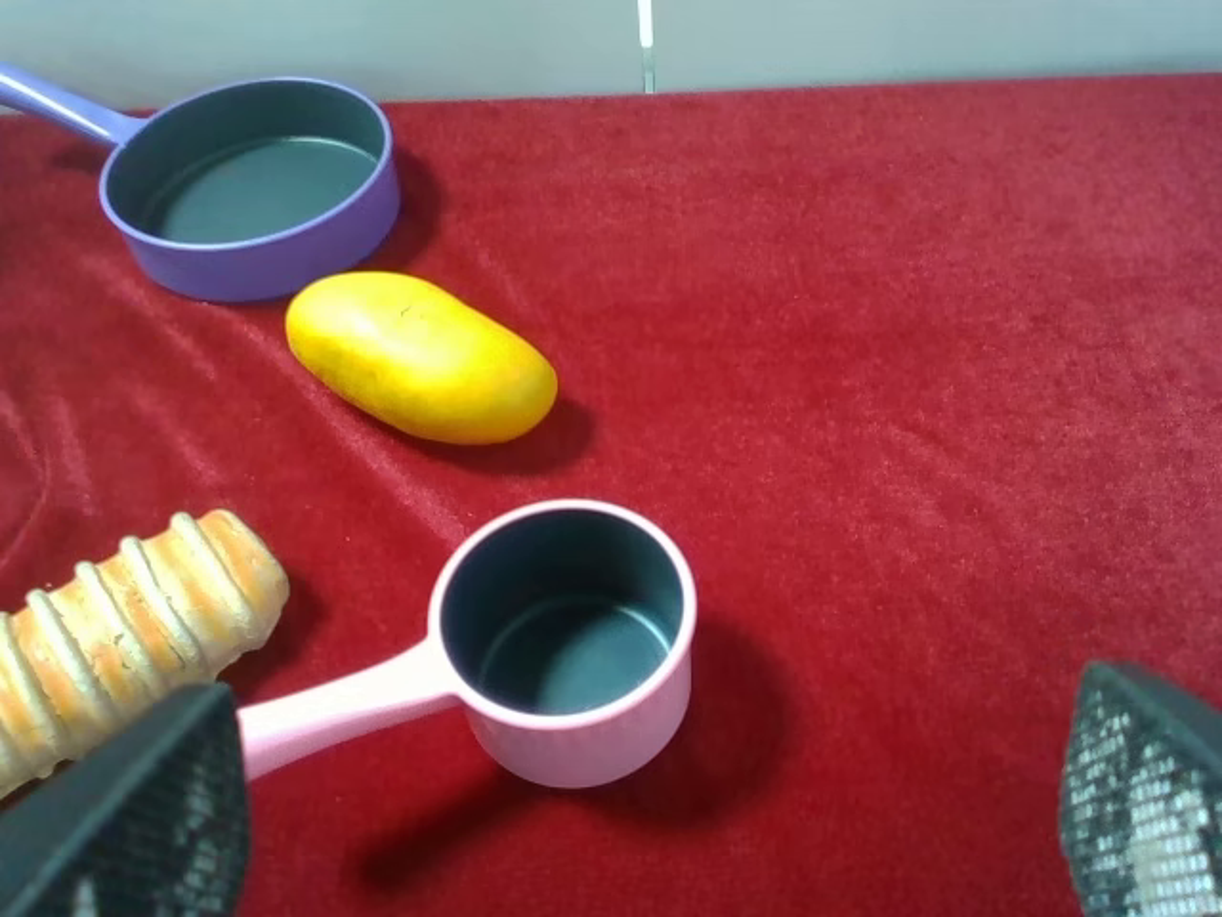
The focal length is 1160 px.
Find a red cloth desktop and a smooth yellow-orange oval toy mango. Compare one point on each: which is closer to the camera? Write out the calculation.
Red cloth desktop: at (917, 344), depth ≈ 52.3 cm
Smooth yellow-orange oval toy mango: at (422, 356), depth ≈ 46.2 cm
Depths: 46.2 < 52.3
Closer to the camera: smooth yellow-orange oval toy mango
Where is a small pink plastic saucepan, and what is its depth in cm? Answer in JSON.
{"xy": [568, 640], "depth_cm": 43.1}
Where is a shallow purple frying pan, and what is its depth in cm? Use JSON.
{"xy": [251, 186], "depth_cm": 62.0}
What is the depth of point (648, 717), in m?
0.37
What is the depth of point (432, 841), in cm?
38.9
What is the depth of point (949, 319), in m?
0.53
